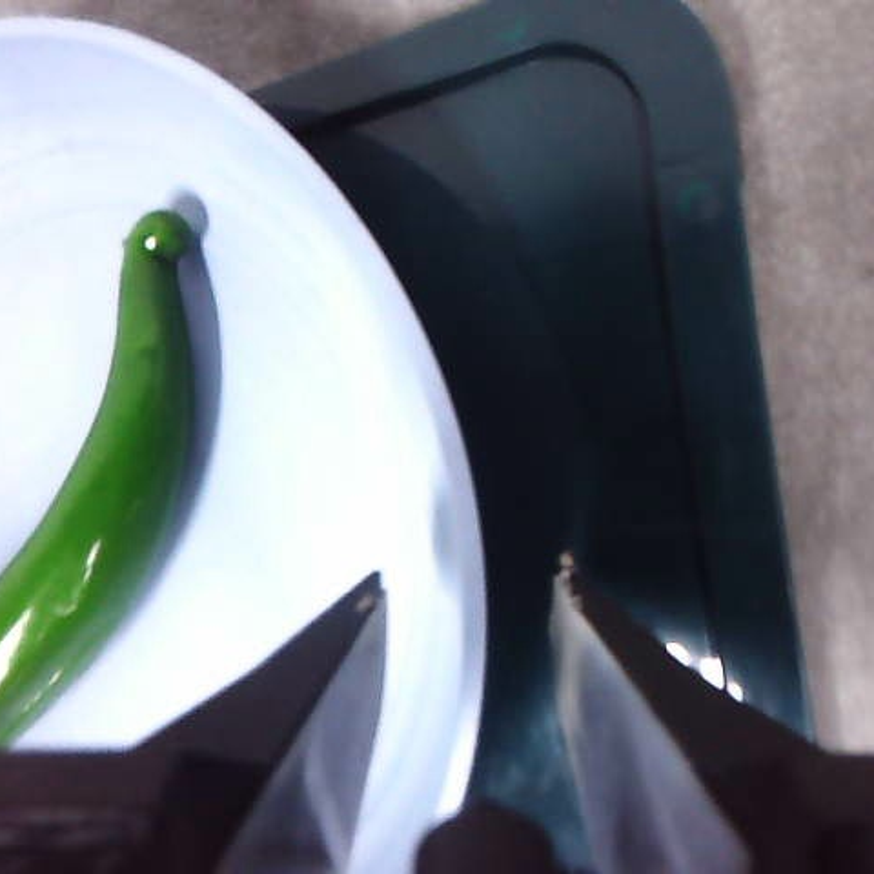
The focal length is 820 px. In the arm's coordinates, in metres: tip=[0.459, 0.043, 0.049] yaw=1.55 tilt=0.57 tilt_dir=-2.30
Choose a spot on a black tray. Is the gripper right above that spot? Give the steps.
Black tray: pixel (536, 159)
Spot straight below the gripper: (479, 630)
Gap right in the picture ≈ 0.001 m
Gap up in the picture ≈ 0.076 m
Picture right, in the arm's axes = (cos(yaw), sin(yaw)) = (cos(1.55), sin(1.55)) = (0.021, 1.000)
Picture up, in the arm's axes = (-sin(yaw), cos(yaw)) = (-1.000, 0.021)
Move = gap right * picture right + gap up * picture up = 0.001 * (0.021, 1.000) + 0.076 * (-1.000, 0.021) = (-0.076, 0.003) m
New position = tip + move = (0.459, 0.043) + (-0.076, 0.003) = (0.383, 0.046) m
Length of the move = sqrt((-0.076)^2 + 0.003^2) = 0.076 m
Lined up (within 0.02 m)? 0.076 >= 0.02, so no
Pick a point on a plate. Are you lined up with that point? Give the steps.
Plate: pixel (33, 135)
Spot straight below the gripper: (479, 630)
Gap right in the picture ≈ -0.105 m
Gap up in the picture ≈ 0.090 m
Picture right, in the arm's axes = (cos(yaw), sin(yaw)) = (cos(1.55), sin(1.55)) = (0.021, 1.000)
Picture up, in the arm's axes = (-sin(yaw), cos(yaw)) = (-1.000, 0.021)
Move = gap right * picture right + gap up * picture up = -0.105 * (0.021, 1.000) + 0.090 * (-1.000, 0.021) = (-0.092, -0.103) m
New position = tip + move = (0.459, 0.043) + (-0.092, -0.103) = (0.367, -0.060) m
Length of the move = sqrt((-0.092)^2 + (-0.103)^2) = 0.138 m
Lined up (within 0.02 m)? 0.138 >= 0.02, so no
